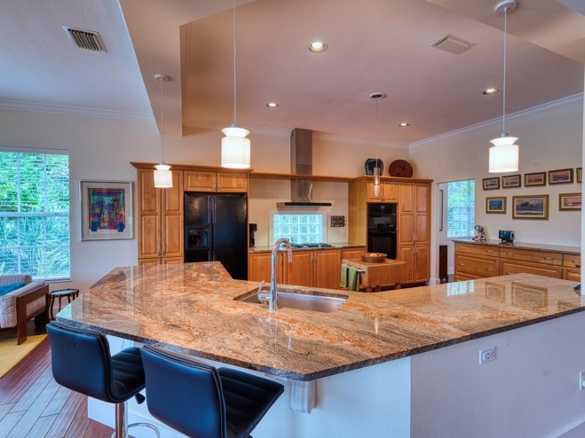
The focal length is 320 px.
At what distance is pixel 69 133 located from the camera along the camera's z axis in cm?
460

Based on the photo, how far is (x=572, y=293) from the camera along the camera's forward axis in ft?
6.75

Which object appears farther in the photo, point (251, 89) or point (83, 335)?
point (251, 89)

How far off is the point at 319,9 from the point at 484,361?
238cm

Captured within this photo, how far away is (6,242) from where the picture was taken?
176 inches

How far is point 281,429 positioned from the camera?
1596 mm

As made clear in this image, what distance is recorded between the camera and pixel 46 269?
459cm

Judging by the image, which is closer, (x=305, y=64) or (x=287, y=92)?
(x=305, y=64)

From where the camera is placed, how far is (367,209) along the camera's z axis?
5746 mm

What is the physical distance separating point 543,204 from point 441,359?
160 inches

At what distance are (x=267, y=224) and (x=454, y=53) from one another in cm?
380

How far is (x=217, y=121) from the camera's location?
5184 millimetres

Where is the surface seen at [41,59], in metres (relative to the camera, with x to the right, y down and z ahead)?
(-2.30, -1.46, 3.12)

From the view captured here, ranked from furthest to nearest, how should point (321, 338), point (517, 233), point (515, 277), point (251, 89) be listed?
point (517, 233) > point (251, 89) > point (515, 277) > point (321, 338)

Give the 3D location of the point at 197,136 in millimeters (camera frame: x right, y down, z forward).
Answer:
(-1468, -1281, 5150)

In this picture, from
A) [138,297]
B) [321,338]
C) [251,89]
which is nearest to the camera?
[321,338]

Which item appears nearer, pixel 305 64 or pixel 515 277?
pixel 515 277

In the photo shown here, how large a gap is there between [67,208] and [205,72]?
9.62 ft

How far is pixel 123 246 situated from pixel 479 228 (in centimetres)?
549

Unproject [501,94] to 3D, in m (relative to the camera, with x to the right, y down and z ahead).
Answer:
(2.52, -1.49, 3.76)

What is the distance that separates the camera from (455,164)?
5.60 m

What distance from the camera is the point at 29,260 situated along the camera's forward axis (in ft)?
14.9

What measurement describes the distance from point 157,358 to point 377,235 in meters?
5.06
